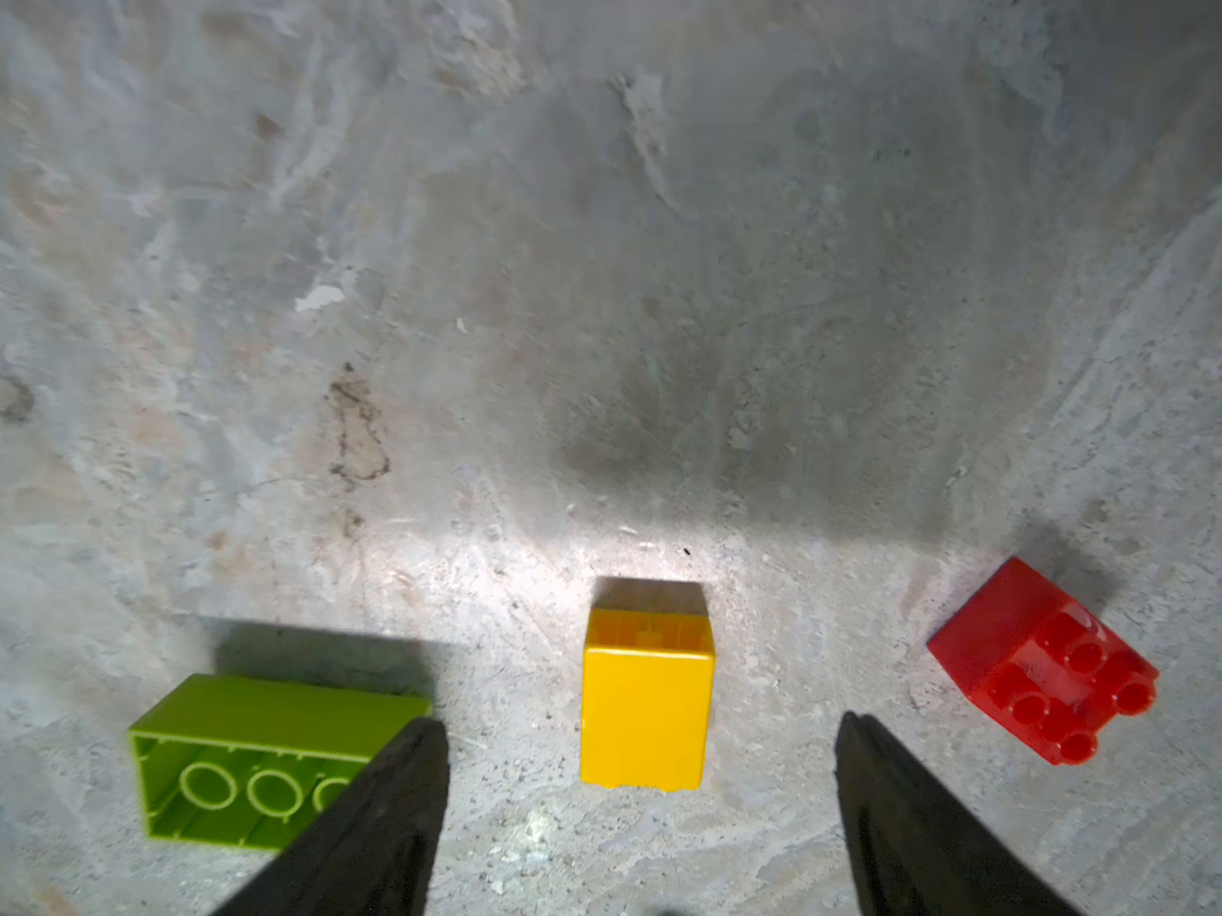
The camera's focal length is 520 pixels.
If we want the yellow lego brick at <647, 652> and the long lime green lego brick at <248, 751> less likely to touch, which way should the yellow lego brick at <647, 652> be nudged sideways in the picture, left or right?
right

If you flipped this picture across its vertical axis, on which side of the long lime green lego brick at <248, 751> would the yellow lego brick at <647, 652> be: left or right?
left

